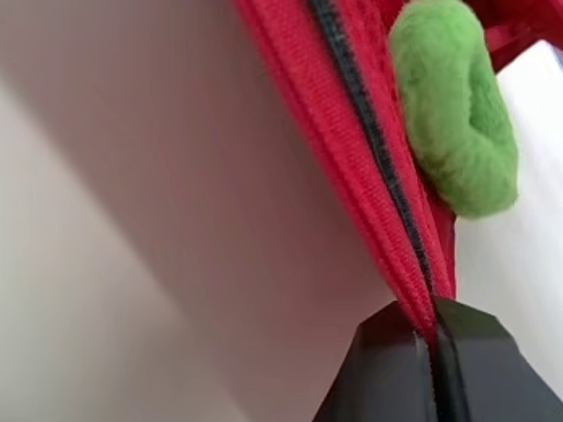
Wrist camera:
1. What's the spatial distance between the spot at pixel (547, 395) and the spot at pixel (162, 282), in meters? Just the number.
0.073
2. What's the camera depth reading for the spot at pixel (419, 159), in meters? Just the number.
0.181
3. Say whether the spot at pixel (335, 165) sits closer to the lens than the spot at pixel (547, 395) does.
No
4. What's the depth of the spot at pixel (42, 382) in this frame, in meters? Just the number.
0.095
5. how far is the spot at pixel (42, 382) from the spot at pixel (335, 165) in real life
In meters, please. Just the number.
0.053
